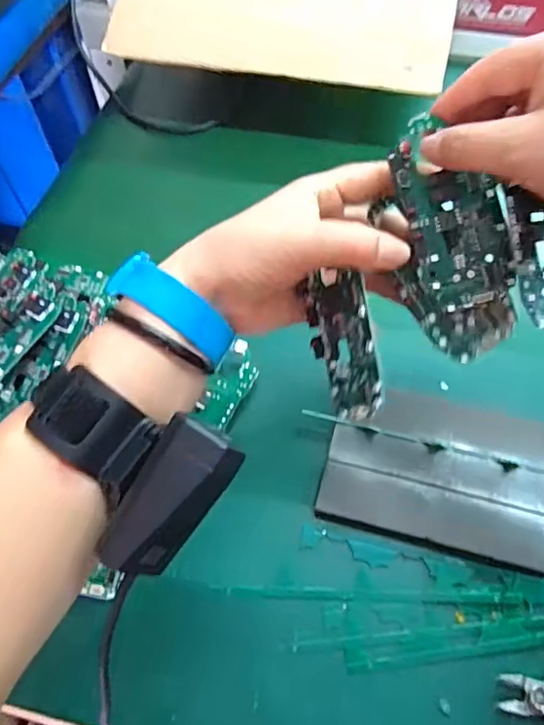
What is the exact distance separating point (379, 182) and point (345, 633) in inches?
10.30

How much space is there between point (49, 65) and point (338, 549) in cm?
71.6

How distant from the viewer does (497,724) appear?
33.0 cm

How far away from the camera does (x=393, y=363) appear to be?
17.15 inches

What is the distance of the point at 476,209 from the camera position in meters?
0.28

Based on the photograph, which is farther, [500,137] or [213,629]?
[213,629]

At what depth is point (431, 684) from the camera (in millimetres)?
341

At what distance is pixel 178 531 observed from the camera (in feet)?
0.83

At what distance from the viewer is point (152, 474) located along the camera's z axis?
251 millimetres

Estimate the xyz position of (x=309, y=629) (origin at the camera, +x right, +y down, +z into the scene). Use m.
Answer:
(0.023, 0.159, 0.355)

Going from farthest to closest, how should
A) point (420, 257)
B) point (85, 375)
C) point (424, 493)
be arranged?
point (424, 493)
point (420, 257)
point (85, 375)

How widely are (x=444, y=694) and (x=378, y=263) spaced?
252 millimetres

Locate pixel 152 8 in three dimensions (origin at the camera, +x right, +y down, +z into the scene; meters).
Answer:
(-0.122, -0.361, 0.562)

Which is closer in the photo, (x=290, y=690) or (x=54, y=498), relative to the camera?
(x=54, y=498)

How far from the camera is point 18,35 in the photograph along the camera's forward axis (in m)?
0.62

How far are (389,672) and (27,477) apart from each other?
23.6 centimetres

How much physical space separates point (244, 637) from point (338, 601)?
60 millimetres

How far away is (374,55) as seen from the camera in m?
0.61

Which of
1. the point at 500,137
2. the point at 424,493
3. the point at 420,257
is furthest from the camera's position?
the point at 424,493

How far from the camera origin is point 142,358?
26.6 centimetres

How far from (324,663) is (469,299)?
226 millimetres

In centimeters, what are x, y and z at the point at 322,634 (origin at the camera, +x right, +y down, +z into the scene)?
(3.0, 16.1, 35.2)

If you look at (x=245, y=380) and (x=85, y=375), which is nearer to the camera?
(x=85, y=375)
